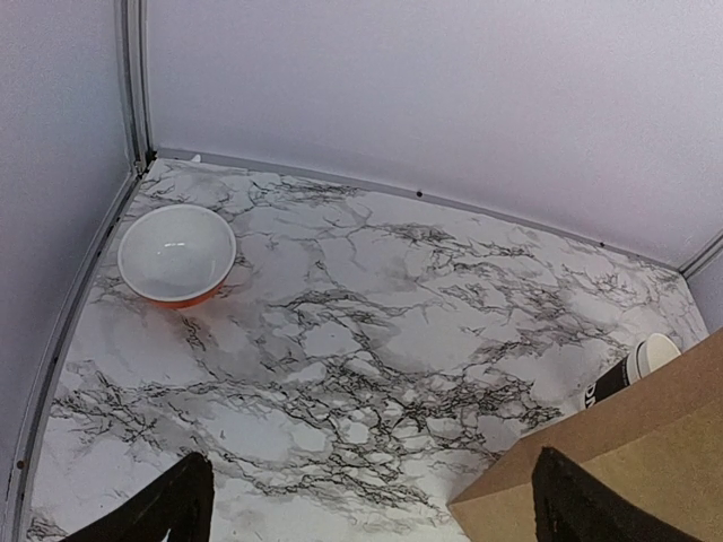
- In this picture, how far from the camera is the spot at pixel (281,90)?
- approximately 44.8 centimetres
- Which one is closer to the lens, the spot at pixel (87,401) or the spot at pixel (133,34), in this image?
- the spot at pixel (87,401)
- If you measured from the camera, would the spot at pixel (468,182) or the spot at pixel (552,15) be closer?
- the spot at pixel (552,15)
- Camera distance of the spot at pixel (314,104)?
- approximately 46.8 centimetres
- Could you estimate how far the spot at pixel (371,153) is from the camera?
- approximately 53.2 centimetres
